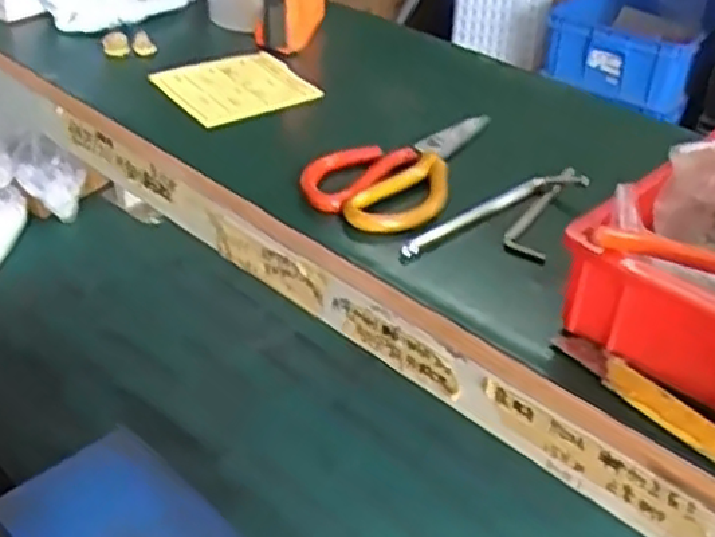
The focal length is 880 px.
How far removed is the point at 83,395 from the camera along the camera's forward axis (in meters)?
1.067

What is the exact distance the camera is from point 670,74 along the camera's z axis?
2657mm

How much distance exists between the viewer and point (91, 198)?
1419mm

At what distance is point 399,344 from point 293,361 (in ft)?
2.193

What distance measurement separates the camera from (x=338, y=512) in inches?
37.38

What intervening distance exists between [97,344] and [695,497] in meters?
0.898

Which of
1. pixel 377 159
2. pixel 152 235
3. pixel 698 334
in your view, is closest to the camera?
pixel 698 334

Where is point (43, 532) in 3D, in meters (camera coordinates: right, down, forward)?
(-0.175, 0.147, 0.485)

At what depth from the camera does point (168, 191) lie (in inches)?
25.09

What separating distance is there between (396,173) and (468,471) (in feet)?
1.758

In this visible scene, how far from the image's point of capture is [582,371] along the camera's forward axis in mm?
444

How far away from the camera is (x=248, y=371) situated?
45.27 inches

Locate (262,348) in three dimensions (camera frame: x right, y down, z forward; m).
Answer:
(-0.128, 0.107, 1.177)

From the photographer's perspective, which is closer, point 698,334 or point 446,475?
point 698,334

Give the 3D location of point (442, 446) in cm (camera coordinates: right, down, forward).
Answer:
(9.9, 21.0, 104.6)

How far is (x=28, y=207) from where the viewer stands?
134.8cm

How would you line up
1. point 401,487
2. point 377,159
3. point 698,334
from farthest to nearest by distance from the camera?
point 401,487
point 377,159
point 698,334

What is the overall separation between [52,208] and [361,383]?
0.579 m

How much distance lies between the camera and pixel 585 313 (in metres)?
0.453

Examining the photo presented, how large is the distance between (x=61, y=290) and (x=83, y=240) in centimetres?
12.9

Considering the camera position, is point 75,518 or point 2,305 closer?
point 75,518

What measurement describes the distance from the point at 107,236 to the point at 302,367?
1.353 feet
